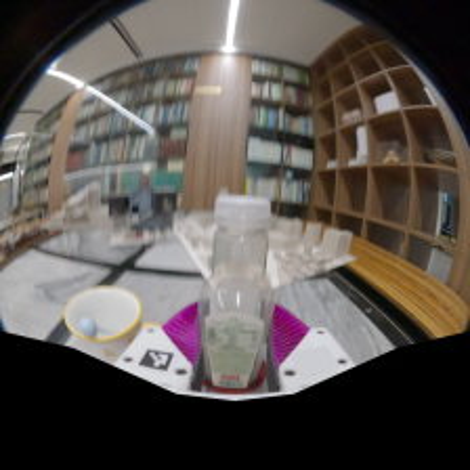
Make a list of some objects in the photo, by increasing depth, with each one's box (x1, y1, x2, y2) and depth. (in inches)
white architectural model: [174, 212, 355, 287], 24.1 in
white box: [338, 231, 352, 258], 24.8 in
white box: [319, 229, 342, 260], 25.2 in
white box: [302, 222, 323, 248], 29.6 in
white box: [357, 126, 367, 159], 47.8 in
wooden bookshelf: [245, 59, 315, 218], 77.6 in

